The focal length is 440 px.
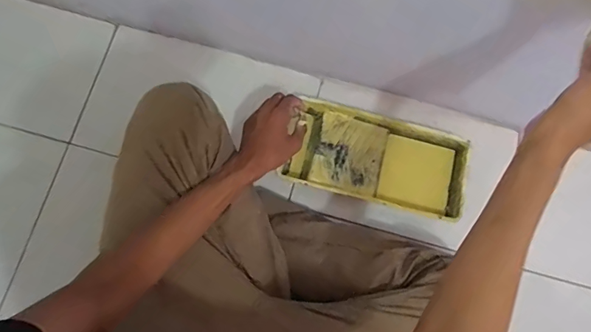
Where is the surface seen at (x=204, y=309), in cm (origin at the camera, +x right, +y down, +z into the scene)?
(-13.2, 20.9, 64.3)

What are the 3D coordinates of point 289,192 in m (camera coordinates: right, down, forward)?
(-0.012, 0.049, 0.814)

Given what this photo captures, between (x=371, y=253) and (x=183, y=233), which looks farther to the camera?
(x=371, y=253)

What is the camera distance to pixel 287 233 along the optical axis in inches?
28.55

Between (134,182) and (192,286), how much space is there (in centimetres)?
17.2

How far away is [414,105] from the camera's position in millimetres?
861

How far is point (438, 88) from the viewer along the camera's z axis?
0.758m

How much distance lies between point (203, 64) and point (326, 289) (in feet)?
1.615

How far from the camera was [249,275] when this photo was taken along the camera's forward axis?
663 mm

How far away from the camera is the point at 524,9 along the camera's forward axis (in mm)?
545

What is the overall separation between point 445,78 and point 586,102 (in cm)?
35.2

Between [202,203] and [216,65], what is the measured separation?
383 mm

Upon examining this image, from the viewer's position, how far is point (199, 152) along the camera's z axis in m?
0.616

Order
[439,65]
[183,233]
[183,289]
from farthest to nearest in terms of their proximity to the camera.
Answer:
[439,65] > [183,289] > [183,233]

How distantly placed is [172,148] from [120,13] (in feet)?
1.182

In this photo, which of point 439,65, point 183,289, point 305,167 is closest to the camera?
point 183,289

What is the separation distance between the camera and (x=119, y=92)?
33.38 inches

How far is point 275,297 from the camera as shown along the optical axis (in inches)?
26.02

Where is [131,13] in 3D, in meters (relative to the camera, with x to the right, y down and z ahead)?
(-0.298, -0.277, 0.802)

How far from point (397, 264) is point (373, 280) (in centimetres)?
4.4

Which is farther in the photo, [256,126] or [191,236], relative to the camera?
[256,126]

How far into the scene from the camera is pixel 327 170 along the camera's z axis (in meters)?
0.784

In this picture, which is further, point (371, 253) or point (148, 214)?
point (371, 253)
